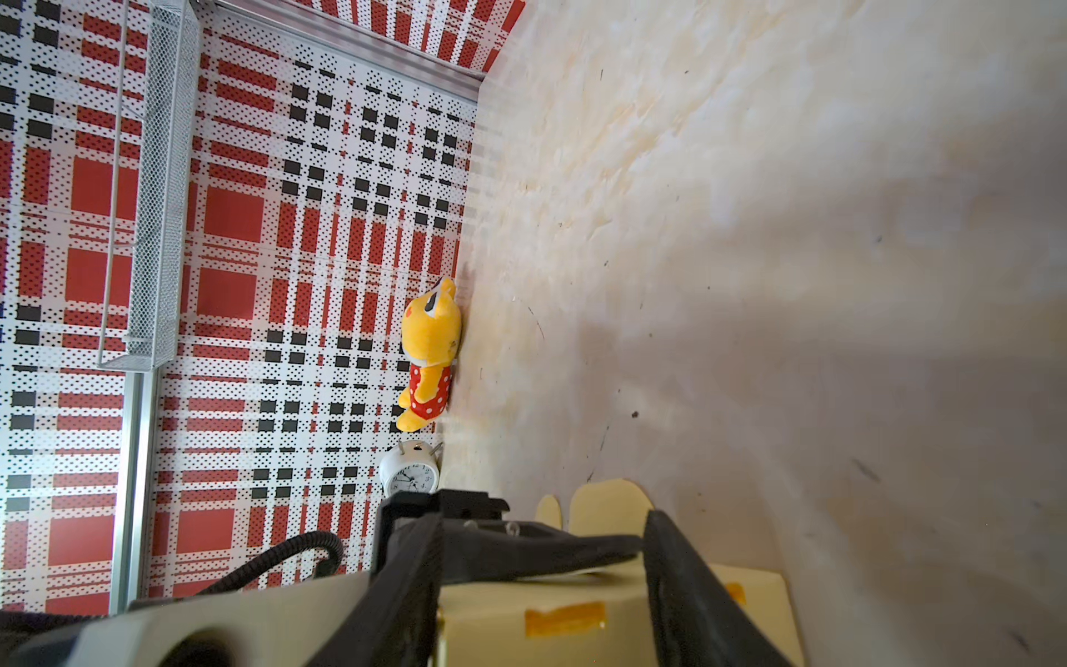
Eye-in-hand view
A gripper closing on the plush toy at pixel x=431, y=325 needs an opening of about 0.07m.
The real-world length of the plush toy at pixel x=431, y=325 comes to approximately 0.19m.
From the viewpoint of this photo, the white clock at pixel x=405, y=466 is 0.56m away.
